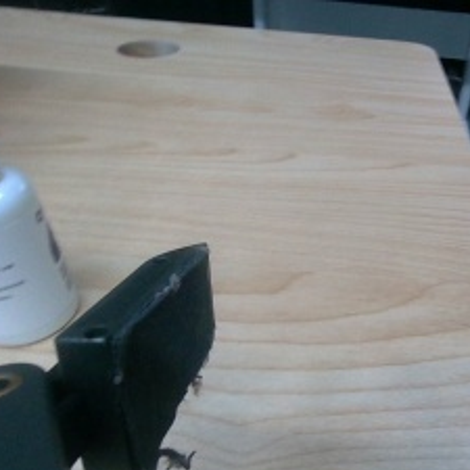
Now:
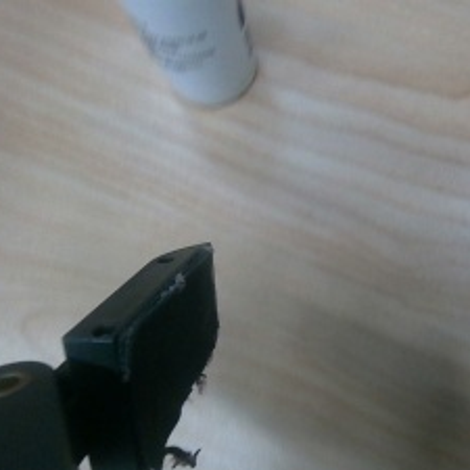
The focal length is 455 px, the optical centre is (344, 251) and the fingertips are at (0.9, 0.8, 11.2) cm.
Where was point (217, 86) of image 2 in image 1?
[30, 321]
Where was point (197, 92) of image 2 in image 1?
[6, 329]
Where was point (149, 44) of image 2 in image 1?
out of view
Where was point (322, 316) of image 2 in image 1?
out of view
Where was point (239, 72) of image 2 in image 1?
[54, 304]
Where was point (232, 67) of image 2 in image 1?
[48, 302]
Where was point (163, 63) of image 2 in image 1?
out of view
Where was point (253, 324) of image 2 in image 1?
out of view
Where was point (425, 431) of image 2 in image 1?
out of view
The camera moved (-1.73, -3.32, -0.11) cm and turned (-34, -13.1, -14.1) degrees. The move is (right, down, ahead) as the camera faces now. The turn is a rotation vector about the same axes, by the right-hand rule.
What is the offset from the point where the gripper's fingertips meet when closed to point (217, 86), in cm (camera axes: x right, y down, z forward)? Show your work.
Match in image 1: (30, 321)
Lens distortion: small
With the camera's turn undone = (30, 321) rotated by (34, 13.1, 14.1) degrees = (162, -24)
Parallax in y = -24 − 86 = -110 px
Pixels from centre = -24 − 251 = -275 px
Depth = (focal length × move down − pixels from centre × move ahead) / parallax = (455 × (-3.32) − (-275) × (-0.11)) / (-110) = (-1510.6 − 30.25) / (-110) = -1540.85 / (-110) = 14.0 cm
Right of the camera = (x − centre x) × depth / focal length = (217 − 344) × 14.0 / 455 = -3.9 cm
Down from the camera = (y − centre y) × depth / focal length = (86 − 251) × 14.0 / 455 = -5.1 cm
From the fingertips = (right, down, depth) − fingertips = (-3.9, -5.1, 14.0) − (0.9, 0.8, 11.2) = (-4.8, -5.9, 2.8) cm
Would closing now pinch that exact spot? no
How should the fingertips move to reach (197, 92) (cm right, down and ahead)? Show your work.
Match in image 1: (6, 329)
Lens distortion: small
With the camera's turn undone = (6, 329) rotated by (34, 13.1, 14.1) degrees = (142, -20)
Parallax in y = -20 − 92 = -112 px
Pixels from centre = -20 − 251 = -271 px
Depth = (focal length × move down − pixels from centre × move ahead) / parallax = (455 × (-3.32) − (-271) × (-0.11)) / (-112) = (-1510.6 − 29.81) / (-112) = -1540.41 / (-112) = 13.8 cm
Right of the camera = (x − centre x) × depth / focal length = (197 − 344) × 13.8 / 455 = -4.5 cm
Down from the camera = (y − centre y) × depth / focal length = (92 − 251) × 13.8 / 455 = -4.8 cm
From the fingertips = (right, down, depth) − fingertips = (-4.5, -4.8, 13.8) − (0.9, 0.8, 11.2) = (-5.4, -5.6, 2.6) cm
Would closing now pinch that exact spot? no
